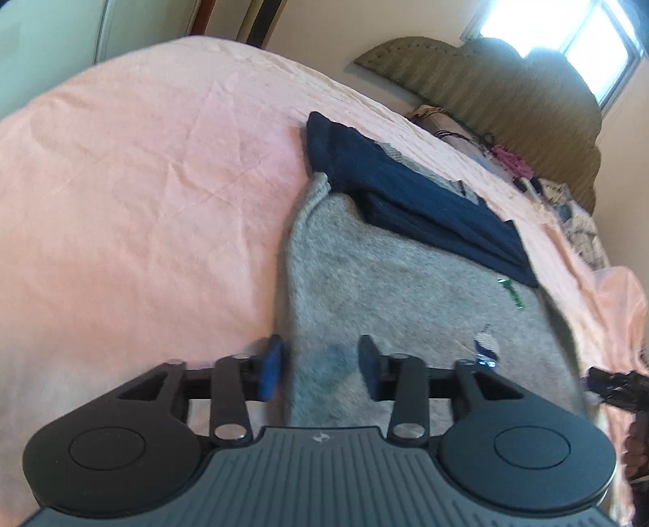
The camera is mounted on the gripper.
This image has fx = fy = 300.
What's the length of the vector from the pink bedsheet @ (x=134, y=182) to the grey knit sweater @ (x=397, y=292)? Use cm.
Roughly 21.4 cm in a straight line.

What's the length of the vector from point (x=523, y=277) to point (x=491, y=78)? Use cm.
Roughly 132.6 cm in a straight line.

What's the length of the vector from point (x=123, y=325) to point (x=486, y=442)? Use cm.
Roughly 15.4 cm in a straight line.

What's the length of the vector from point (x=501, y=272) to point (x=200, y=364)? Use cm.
Roughly 37.1 cm in a straight line.

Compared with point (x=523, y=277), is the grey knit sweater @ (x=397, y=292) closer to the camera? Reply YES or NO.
YES

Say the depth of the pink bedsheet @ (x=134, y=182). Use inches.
Its depth is about 7.1 in.

